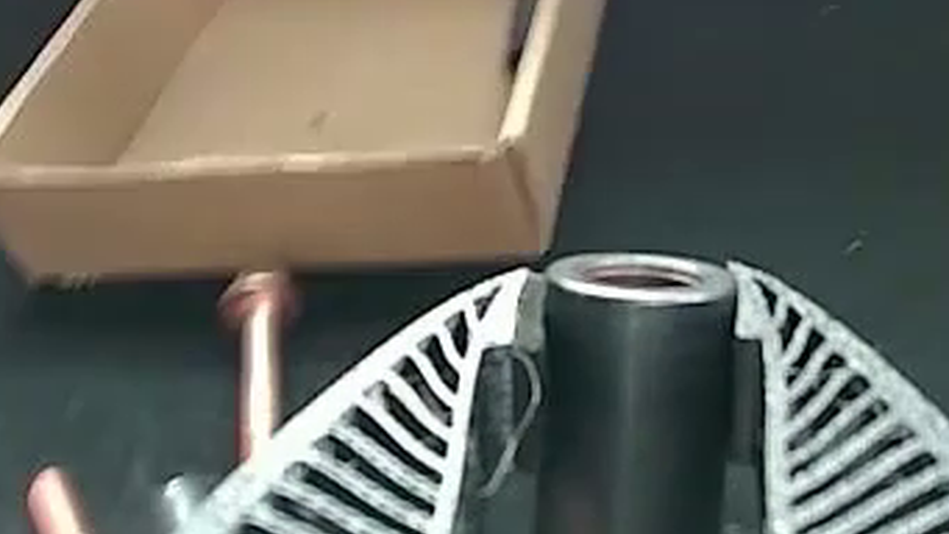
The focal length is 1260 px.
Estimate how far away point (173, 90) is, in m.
0.436
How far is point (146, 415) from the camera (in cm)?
33.0
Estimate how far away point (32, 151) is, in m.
0.364
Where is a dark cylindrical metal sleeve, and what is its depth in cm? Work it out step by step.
Pixel: (633, 465)
Edge pixels: (542, 453), (728, 463)
Size in pixels = √((728 − 542)² + (463 − 453)²) = 186 px
Real size ≈ 1.8 cm
Distance from the camera = focal length × real size ÷ size in pixels = 1260 × 1.8 ÷ 186 = 12.2 cm
